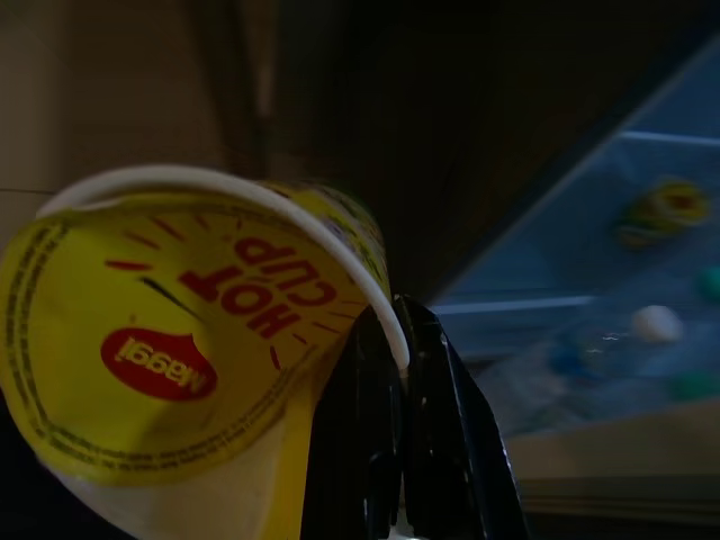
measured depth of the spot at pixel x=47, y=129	84.4cm
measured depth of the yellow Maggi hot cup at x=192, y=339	11.9cm
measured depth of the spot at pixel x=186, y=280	10.9cm
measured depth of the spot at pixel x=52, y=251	8.7cm
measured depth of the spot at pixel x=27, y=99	84.3cm
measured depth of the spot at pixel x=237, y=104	83.5cm
